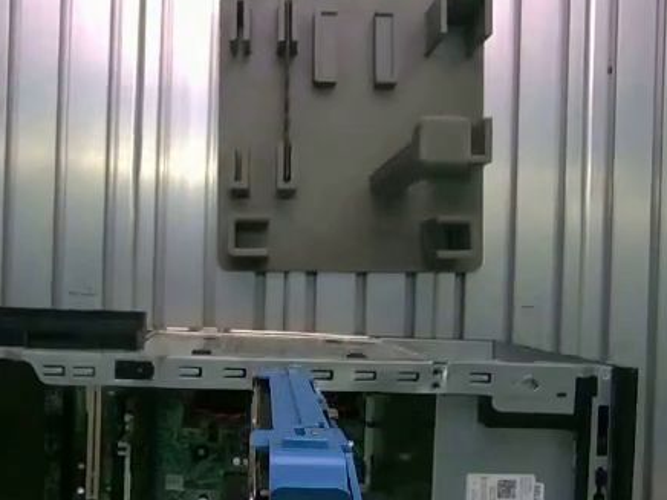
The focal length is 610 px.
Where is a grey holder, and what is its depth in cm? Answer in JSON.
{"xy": [354, 144], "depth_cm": 47.6}
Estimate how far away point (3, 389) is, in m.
0.315
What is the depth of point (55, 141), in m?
0.479
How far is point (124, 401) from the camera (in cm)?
45.5
